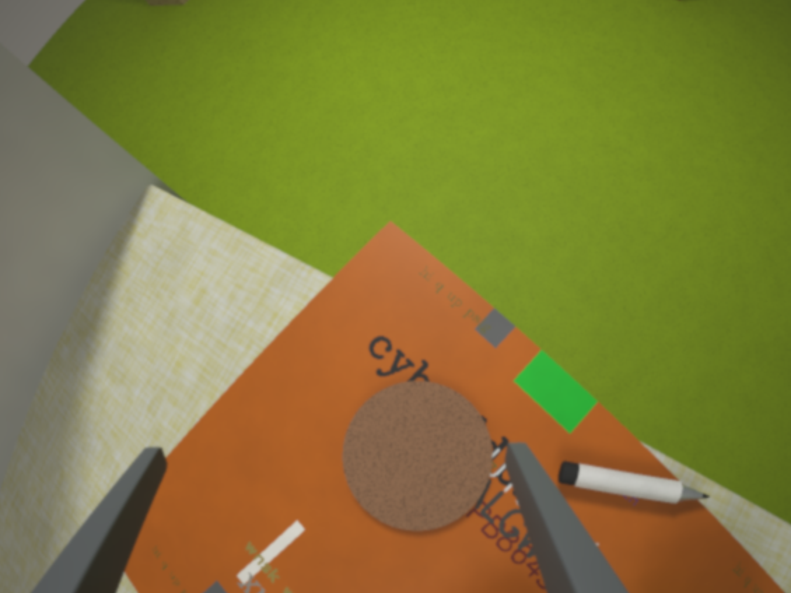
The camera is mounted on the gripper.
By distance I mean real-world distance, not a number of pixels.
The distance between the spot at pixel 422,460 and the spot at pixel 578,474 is 95 millimetres.
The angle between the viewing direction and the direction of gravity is 22°.
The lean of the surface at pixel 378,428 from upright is 90°.
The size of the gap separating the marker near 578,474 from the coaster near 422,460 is 41 millimetres.
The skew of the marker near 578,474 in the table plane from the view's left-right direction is 15°.
